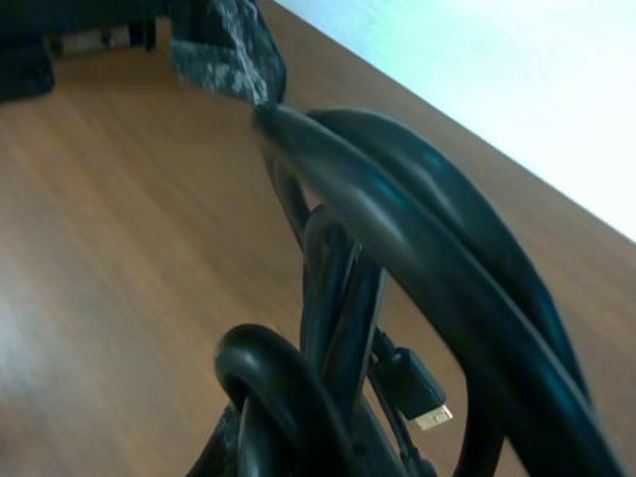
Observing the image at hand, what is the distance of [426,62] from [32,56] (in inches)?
24.33

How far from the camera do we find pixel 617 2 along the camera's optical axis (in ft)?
1.549

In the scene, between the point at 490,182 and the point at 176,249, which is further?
the point at 490,182

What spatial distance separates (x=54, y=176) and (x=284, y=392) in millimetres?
640

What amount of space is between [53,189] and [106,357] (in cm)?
25.2

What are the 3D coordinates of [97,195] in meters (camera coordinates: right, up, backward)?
(-0.276, 0.054, -0.590)

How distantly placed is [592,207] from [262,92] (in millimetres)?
588

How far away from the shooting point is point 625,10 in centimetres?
47.1

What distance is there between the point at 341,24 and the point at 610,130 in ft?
1.480

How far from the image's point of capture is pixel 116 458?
414mm

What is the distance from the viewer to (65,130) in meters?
0.656

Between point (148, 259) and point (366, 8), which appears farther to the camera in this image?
point (366, 8)

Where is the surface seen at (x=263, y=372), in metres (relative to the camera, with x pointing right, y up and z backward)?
(-0.008, -0.021, -0.073)

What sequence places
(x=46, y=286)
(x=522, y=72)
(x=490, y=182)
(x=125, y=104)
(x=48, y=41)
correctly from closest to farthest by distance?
(x=48, y=41) → (x=46, y=286) → (x=522, y=72) → (x=490, y=182) → (x=125, y=104)

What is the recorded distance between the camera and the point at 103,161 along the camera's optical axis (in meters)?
0.625

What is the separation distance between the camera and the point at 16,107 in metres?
0.680

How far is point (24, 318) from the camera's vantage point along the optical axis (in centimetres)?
48.7

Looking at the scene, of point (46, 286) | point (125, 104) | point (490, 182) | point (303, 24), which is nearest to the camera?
point (46, 286)

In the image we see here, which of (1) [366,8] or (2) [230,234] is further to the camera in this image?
(1) [366,8]

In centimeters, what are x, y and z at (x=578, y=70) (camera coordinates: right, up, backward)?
(29.6, 19.0, -53.6)

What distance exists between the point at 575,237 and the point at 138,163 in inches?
22.32

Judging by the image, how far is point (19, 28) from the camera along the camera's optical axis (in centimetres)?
16.5

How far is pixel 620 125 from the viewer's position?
532 millimetres
